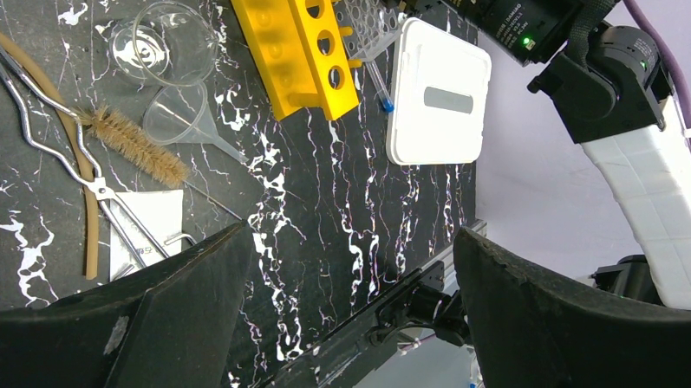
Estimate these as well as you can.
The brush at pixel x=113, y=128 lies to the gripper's left.
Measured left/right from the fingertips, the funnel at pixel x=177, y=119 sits 6.2 in to the left.
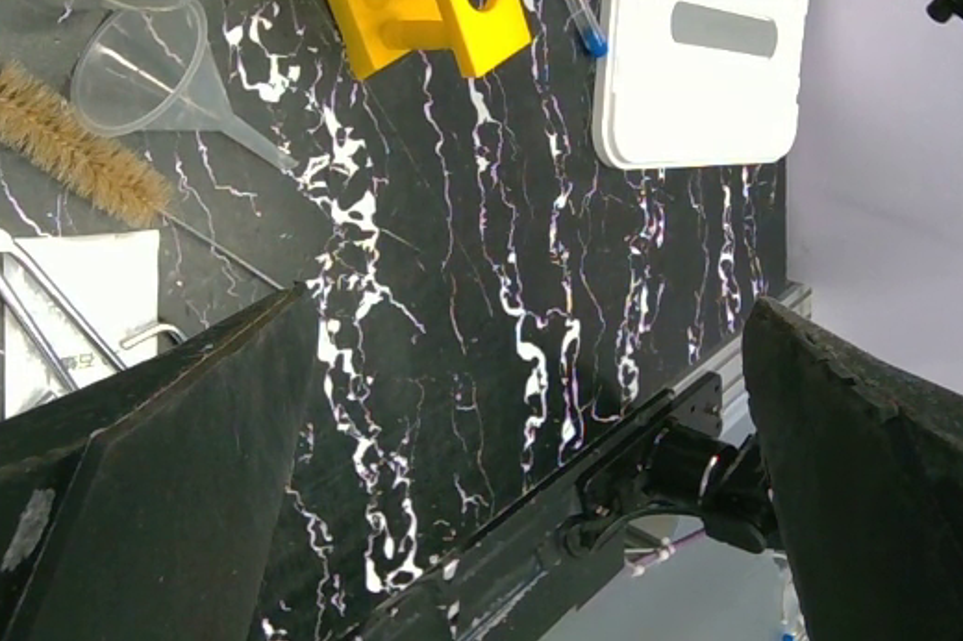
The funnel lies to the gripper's left.
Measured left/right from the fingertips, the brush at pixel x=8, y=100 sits 7.3 in to the left.
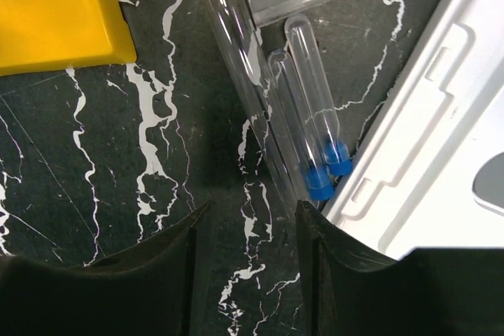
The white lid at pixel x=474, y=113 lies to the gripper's right.
